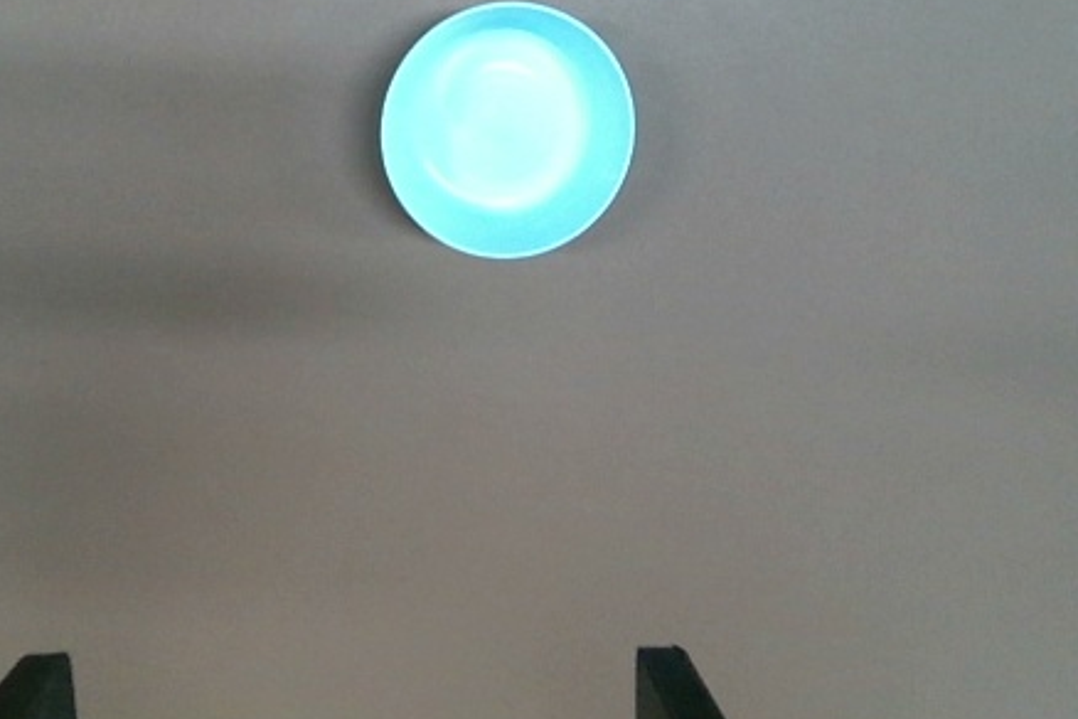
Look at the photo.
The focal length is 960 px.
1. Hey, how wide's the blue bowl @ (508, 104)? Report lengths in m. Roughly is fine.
0.12 m
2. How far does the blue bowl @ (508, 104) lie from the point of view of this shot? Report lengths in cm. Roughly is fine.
47 cm
